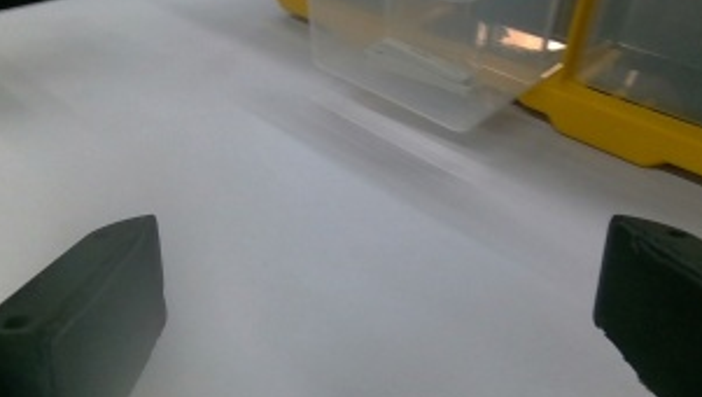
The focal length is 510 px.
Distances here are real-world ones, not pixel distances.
What is the Euclidean distance between the spot at pixel (136,339) and the spot at pixel (579,148)? 0.26 m
Please report the distance between the lens and the spot at pixel (173,113). 0.32 m
Straight-line distance, the spot at pixel (131,258) to the spot at pixel (211,129)? 0.23 m
